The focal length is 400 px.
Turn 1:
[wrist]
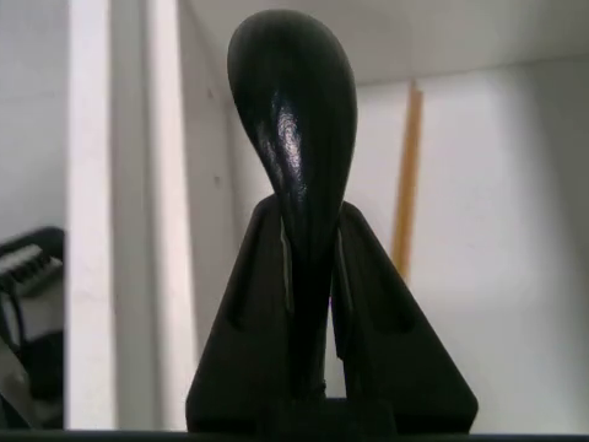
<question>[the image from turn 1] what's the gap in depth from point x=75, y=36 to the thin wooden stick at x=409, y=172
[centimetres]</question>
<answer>Roughly 15.9 cm.</answer>
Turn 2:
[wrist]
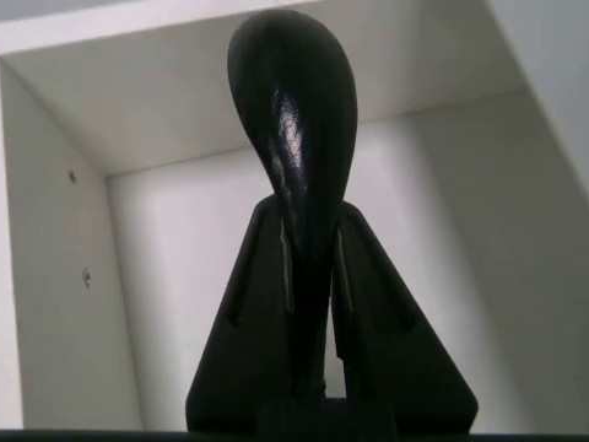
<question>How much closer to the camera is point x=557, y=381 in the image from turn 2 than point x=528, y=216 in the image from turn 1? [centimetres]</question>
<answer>4.2 cm.</answer>
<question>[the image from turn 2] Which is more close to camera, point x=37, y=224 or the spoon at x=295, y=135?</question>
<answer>The spoon at x=295, y=135.</answer>
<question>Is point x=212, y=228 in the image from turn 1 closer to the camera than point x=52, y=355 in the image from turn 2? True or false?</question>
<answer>False.</answer>
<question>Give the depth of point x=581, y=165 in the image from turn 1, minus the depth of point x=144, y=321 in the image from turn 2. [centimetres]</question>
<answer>5.5 cm.</answer>
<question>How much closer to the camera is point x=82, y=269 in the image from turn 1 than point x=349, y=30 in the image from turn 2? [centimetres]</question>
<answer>8.2 cm.</answer>
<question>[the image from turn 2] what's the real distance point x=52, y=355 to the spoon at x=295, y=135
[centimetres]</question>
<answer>Roughly 13.8 cm.</answer>
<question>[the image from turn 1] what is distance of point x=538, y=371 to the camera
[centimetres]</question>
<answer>Roughly 29.4 cm.</answer>
